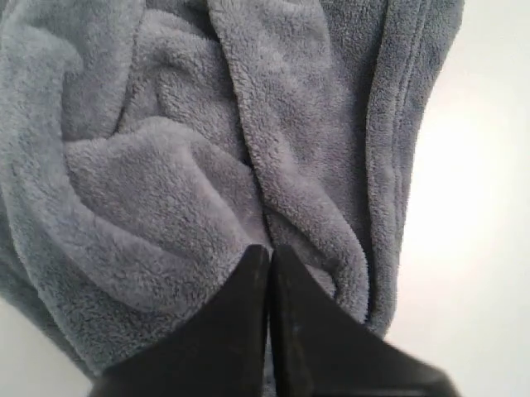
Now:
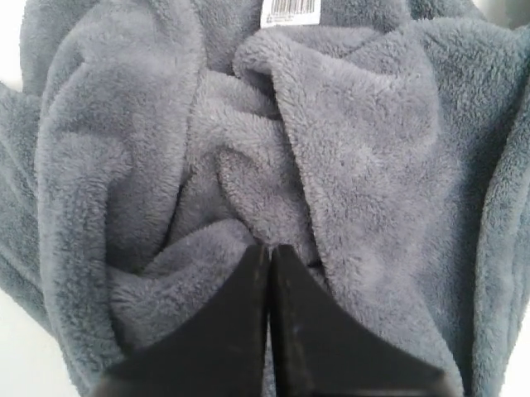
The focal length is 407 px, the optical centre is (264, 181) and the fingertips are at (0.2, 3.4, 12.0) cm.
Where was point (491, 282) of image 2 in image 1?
[377, 171]
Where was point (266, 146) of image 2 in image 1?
[201, 55]
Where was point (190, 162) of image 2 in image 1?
[133, 81]
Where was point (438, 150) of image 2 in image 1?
[332, 76]
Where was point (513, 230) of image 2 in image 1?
[389, 132]
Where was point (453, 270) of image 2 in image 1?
[351, 178]
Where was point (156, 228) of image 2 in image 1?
[104, 123]
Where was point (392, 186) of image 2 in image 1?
[299, 86]
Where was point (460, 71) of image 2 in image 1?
[342, 13]
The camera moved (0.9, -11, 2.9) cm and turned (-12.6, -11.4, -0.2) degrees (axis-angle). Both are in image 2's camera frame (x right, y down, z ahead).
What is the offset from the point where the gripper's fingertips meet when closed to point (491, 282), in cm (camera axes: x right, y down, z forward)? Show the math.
Same point in image 1: (377, 171)
Lens distortion: small
With the camera's turn undone = (377, 171) rotated by (12.6, 11.4, 0.2) degrees = (477, 75)
Shift in y = 75 - 282 = -207 px
Pixels from centre = 75 - 181 = -106 px
Depth = (focal length · move down - pixels from centre · move ahead) / shift = (407 · (-11) - (-106) · 2.9) / (-207) = (-4477 - (-307.4)) / (-207) = -4169.6 / (-207) = 20.1 cm
Right of the camera = (x - centre x) · depth / focal length = (491 - 264) · 20.1 / 407 = 11.2 cm
Down from the camera = (y - centre y) · depth / focal length = (282 - 181) · 20.1 / 407 = 5.0 cm
Offset = (right, down, depth) - fingertips = (11.2, 5.0, 20.1) - (0.2, 3.4, 12.0) = (11.0, 1.6, 8.1) cm
Between the fingers? no
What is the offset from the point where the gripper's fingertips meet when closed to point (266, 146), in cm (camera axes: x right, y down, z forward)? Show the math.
Same point in image 1: (201, 55)
Lens distortion: small
With the camera's turn undone = (201, 55) rotated by (12.6, 11.4, 0.2) degrees = (281, -50)
Shift in y = -50 - 146 = -196 px
Pixels from centre = -50 - 181 = -231 px
Depth = (focal length · move down - pixels from centre · move ahead) / shift = (407 · (-11) - (-231) · 2.9) / (-196) = (-4477 - (-669.9)) / (-196) = -3807.1 / (-196) = 19.4 cm
Right of the camera = (x - centre x) · depth / focal length = (266 - 264) · 19.4 / 407 = 0.1 cm
Down from the camera = (y - centre y) · depth / focal length = (146 - 181) · 19.4 / 407 = -1.7 cm
Offset = (right, down, depth) - fingertips = (0.1, -1.7, 19.4) - (0.2, 3.4, 12.0) = (-0.1, -5.1, 7.4) cm
Between the fingers? no
